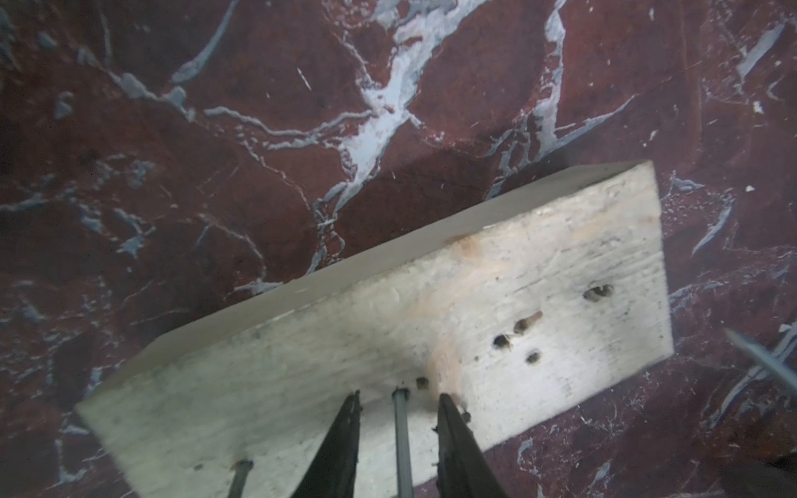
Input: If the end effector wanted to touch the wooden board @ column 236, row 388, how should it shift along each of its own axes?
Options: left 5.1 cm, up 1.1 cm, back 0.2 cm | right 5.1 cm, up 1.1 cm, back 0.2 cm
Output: left 5.1 cm, up 1.1 cm, back 0.2 cm
